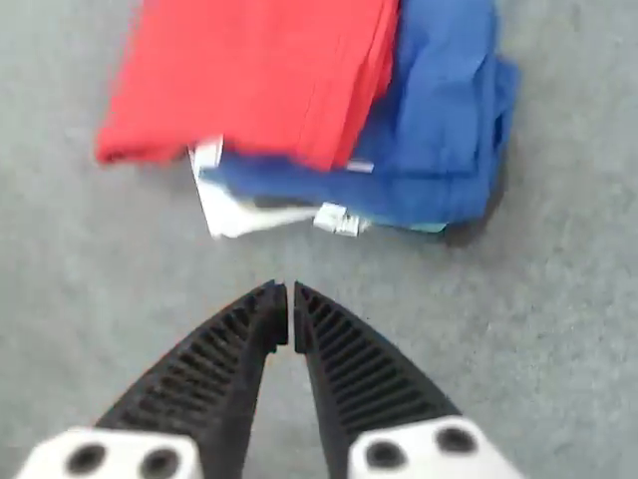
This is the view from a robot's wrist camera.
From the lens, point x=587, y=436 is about 30.2 cm away.
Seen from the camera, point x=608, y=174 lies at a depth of 31.5 cm.
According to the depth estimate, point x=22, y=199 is 28.3 cm from the camera.
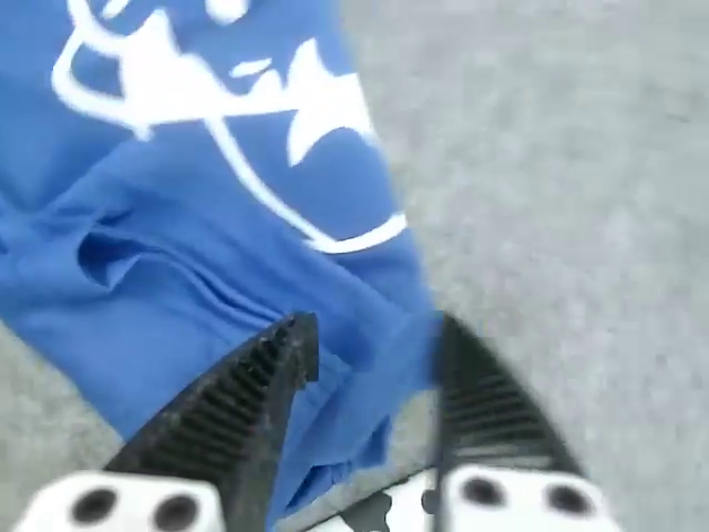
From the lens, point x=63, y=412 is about 17.4 cm away.
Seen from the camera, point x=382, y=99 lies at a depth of 17.8 cm.
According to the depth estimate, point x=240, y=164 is 16.2 cm from the camera.
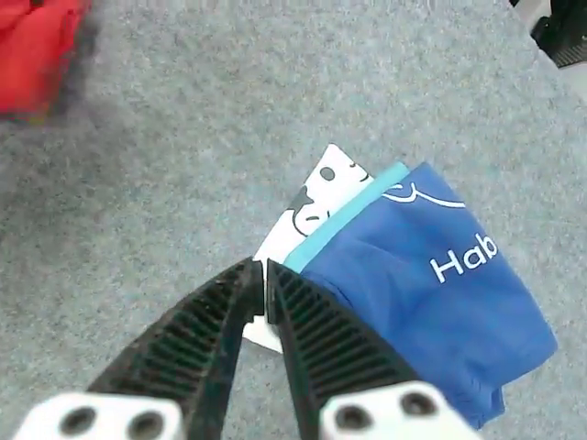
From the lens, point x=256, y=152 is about 28.9 cm away.
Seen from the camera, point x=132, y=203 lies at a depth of 26.5 cm.
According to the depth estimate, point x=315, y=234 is 27.0 cm from the camera.
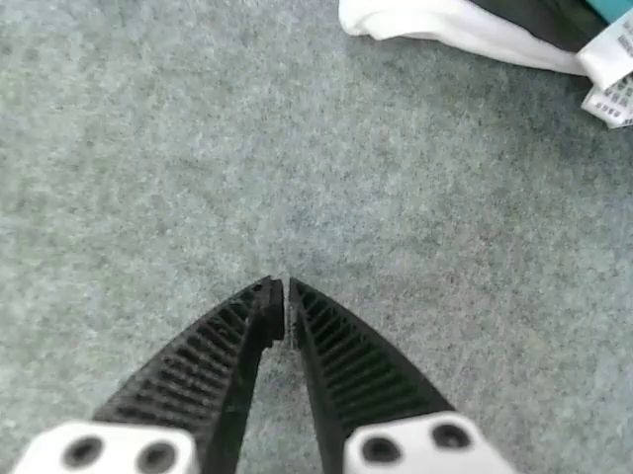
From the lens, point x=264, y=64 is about 13.3 cm away.
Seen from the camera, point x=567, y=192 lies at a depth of 14.9 cm.
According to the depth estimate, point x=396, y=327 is 13.8 cm from the camera.
